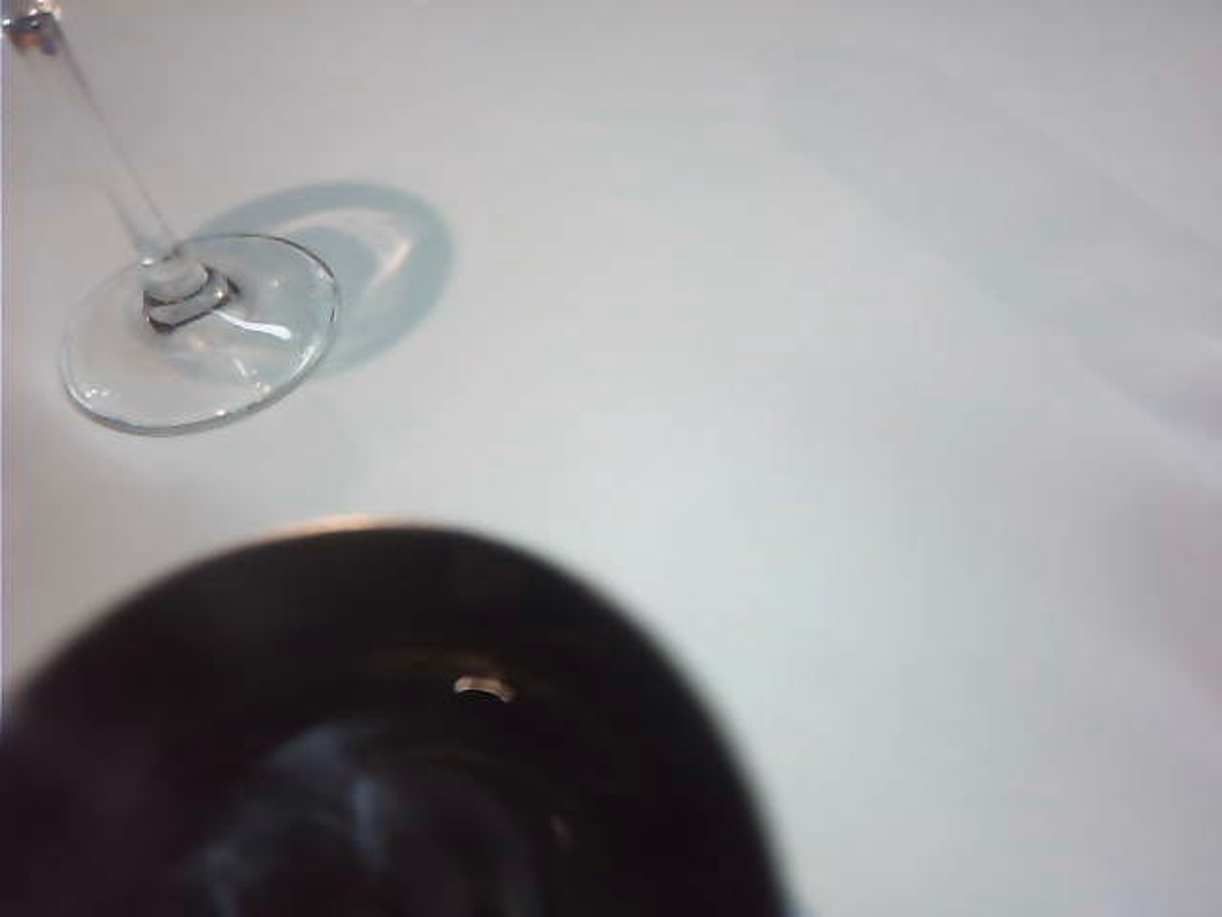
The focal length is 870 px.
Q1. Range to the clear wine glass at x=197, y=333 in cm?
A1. 22.9 centimetres

